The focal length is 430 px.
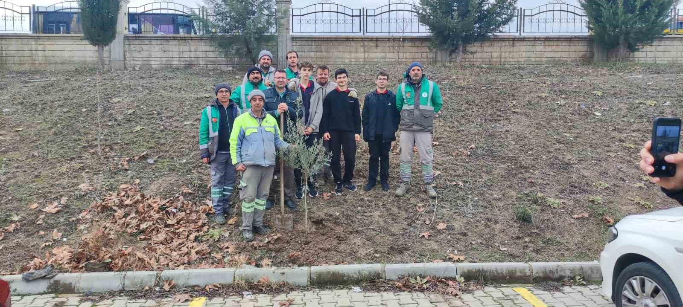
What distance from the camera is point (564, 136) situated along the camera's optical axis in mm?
8867

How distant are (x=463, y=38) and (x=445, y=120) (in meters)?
5.92

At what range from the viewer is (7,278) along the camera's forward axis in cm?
468

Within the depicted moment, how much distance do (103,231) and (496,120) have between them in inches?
313

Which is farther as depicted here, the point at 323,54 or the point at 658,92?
the point at 323,54

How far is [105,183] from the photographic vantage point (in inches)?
277

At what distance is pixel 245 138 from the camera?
5570mm

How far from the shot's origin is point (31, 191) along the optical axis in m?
6.80

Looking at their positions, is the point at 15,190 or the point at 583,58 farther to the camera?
the point at 583,58

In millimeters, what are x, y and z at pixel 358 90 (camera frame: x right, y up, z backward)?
(462, 1683, -11477)

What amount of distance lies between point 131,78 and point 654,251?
42.9 ft

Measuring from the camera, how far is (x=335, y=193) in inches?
271

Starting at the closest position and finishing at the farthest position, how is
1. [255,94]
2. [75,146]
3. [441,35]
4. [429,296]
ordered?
1. [429,296]
2. [255,94]
3. [75,146]
4. [441,35]

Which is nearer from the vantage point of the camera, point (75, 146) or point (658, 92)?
point (75, 146)

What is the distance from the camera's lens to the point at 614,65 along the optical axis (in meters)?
14.4

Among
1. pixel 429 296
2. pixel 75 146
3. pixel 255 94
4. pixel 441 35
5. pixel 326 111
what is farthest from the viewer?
pixel 441 35

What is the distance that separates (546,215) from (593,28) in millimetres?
11953

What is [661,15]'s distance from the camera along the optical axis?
14.5 meters

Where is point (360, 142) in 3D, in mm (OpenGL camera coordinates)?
(395, 230, -8727)

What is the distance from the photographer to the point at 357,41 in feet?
49.7

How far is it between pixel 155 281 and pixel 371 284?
2.39 metres

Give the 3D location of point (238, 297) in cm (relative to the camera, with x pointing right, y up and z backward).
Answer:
(-108, -151, -451)

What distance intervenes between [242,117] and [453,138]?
16.2 feet
